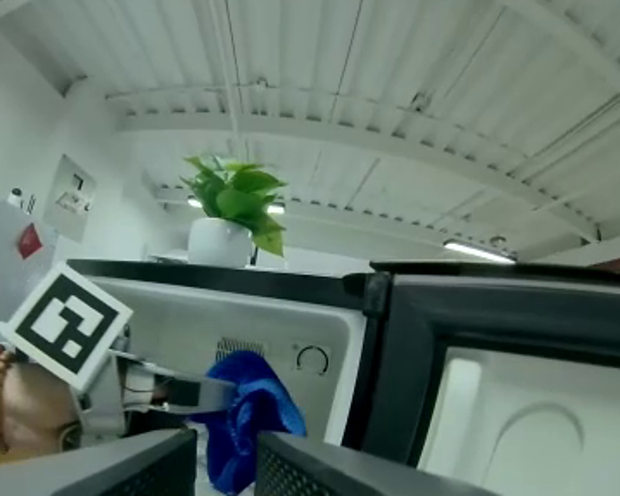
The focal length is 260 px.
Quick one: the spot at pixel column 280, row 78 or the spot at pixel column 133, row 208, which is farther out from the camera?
the spot at pixel column 133, row 208

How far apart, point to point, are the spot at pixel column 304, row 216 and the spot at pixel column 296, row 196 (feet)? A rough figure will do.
1 ft

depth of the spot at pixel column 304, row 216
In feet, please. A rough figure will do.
13 ft

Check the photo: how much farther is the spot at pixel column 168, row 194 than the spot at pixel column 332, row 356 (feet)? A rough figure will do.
10 ft

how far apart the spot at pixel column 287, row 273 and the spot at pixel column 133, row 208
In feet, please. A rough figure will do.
11 ft

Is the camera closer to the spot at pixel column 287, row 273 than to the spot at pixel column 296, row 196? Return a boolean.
true

